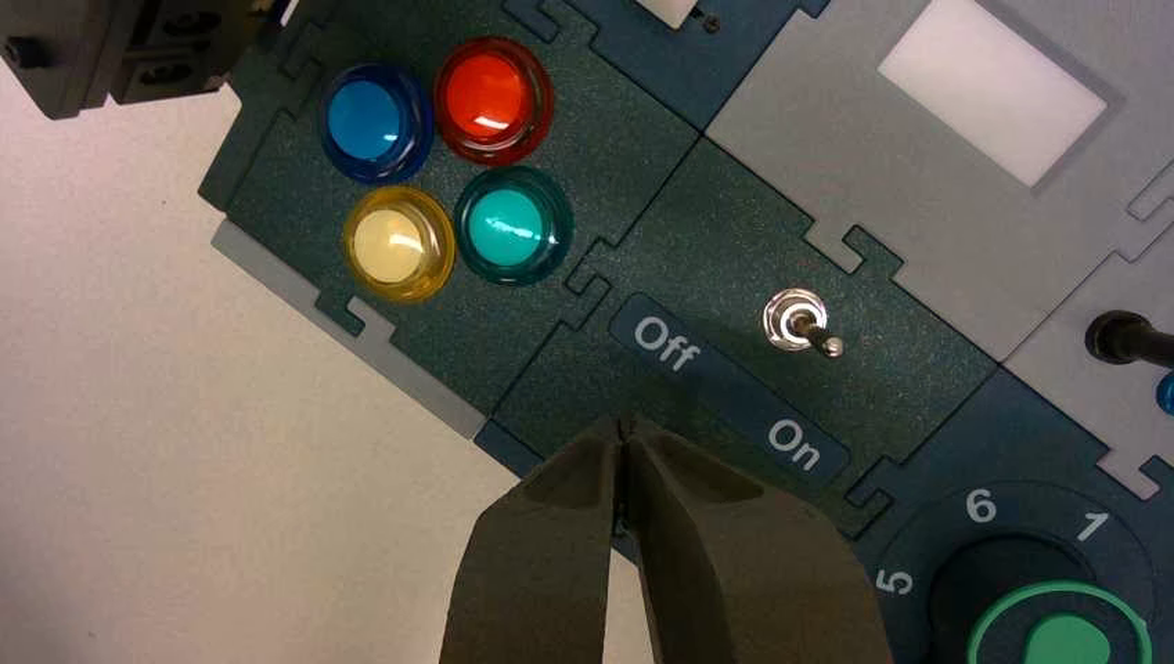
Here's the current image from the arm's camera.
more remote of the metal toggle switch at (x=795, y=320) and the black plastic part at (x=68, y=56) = metal toggle switch
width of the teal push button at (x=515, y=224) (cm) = 3.2
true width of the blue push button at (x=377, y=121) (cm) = 3.0
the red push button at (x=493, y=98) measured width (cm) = 3.1
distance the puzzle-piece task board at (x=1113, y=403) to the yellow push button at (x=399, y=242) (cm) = 19.6
